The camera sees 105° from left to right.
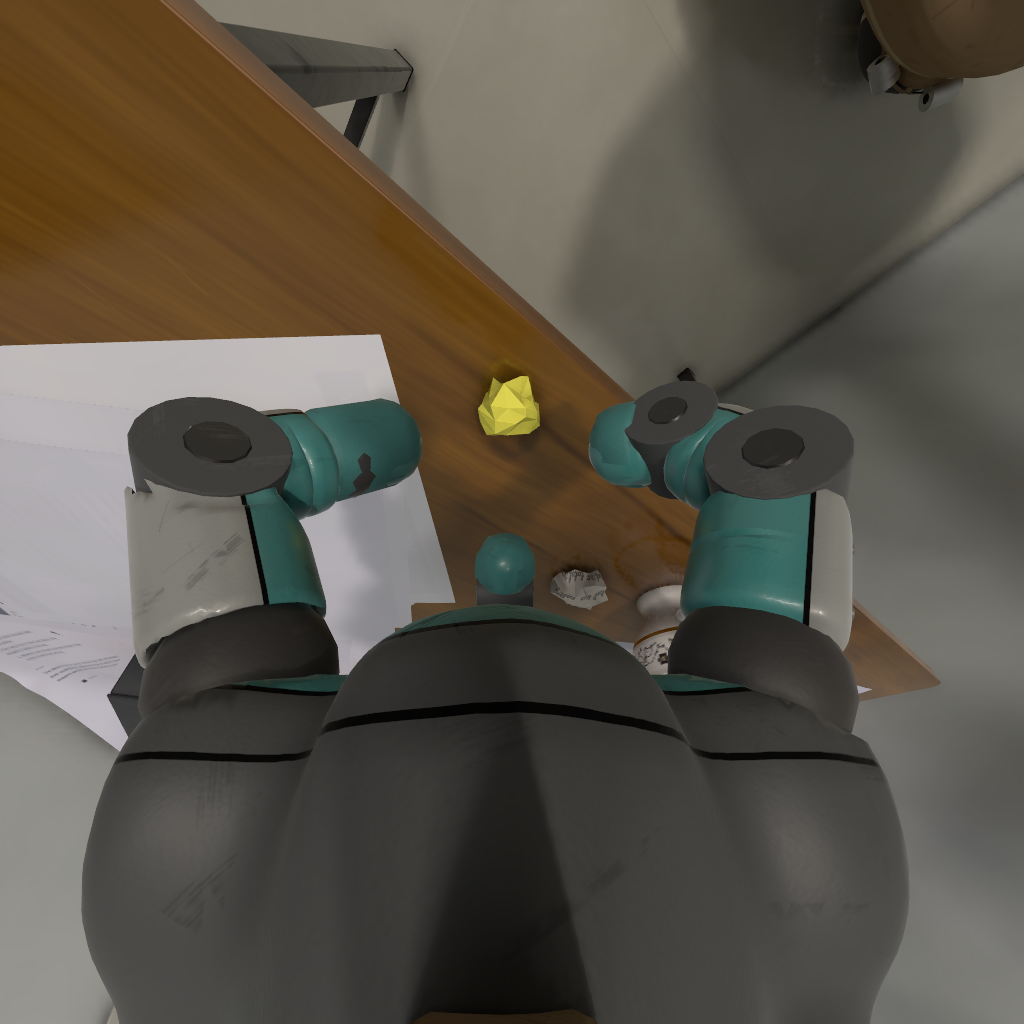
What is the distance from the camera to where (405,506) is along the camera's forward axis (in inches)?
8.68

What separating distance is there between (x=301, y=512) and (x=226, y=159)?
11.1 cm

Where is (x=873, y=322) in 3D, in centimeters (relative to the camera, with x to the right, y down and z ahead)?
(72.8, -38.2, 78.0)

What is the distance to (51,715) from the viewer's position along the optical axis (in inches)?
16.68

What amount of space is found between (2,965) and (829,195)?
146.1 cm

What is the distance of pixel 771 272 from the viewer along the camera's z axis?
801 mm

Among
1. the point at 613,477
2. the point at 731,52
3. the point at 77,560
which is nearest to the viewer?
the point at 613,477

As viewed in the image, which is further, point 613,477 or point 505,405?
point 505,405

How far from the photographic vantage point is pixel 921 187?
70.0 centimetres

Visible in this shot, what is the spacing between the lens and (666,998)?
2.5cm

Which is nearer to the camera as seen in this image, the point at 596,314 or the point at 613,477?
the point at 613,477

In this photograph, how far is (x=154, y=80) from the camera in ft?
0.32

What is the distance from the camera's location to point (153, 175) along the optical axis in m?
0.11

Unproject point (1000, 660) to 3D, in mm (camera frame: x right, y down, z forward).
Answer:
(608, 185, 482)

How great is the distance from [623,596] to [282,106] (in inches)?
11.87

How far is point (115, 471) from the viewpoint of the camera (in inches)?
7.76

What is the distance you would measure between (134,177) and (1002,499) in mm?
903

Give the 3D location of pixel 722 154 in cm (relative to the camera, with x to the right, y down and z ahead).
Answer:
(36.2, -61.4, 66.5)

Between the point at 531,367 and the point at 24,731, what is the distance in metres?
0.65

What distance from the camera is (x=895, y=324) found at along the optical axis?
745mm

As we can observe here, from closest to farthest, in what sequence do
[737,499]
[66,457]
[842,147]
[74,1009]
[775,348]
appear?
[737,499]
[66,457]
[74,1009]
[842,147]
[775,348]

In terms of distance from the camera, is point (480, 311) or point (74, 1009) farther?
point (74, 1009)

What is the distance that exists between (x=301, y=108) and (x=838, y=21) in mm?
915
